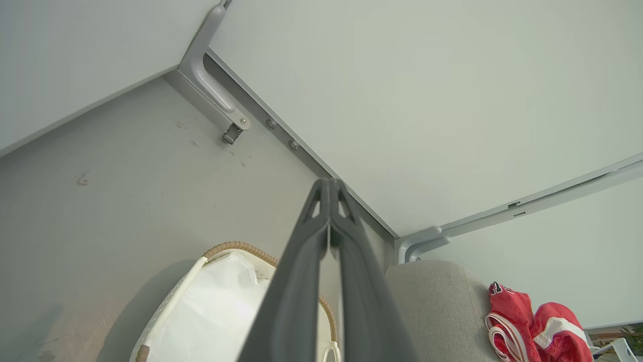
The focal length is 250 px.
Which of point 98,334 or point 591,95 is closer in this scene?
point 98,334

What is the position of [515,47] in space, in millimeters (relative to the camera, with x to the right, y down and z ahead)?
(418, -269, 508)

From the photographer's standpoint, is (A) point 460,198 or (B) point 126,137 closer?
(B) point 126,137

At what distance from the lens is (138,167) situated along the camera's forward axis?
473 millimetres

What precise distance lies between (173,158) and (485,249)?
1.08 metres

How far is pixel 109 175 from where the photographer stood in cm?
43.0

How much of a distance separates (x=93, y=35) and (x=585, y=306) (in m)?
1.80

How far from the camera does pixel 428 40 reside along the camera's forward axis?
0.54 meters

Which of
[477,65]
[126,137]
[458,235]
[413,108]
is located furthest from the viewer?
[458,235]

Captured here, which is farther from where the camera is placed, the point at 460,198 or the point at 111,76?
the point at 460,198

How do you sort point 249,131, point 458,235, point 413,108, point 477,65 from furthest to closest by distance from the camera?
point 458,235, point 249,131, point 413,108, point 477,65

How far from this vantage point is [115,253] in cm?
38.7

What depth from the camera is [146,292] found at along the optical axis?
39.6 cm

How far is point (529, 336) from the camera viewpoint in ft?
1.45

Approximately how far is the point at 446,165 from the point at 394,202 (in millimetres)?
219

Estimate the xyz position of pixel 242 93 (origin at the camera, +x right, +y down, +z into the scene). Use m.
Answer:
(-0.249, -0.251, 0.770)

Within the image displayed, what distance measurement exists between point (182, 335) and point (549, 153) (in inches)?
36.30

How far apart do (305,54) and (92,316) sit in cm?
64.8

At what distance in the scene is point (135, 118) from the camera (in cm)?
50.8

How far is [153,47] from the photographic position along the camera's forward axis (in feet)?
1.33

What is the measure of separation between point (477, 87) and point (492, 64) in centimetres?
5.6

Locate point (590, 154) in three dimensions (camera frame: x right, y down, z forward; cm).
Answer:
(71.6, -4.9, 61.6)

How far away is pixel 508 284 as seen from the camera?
3.321 ft
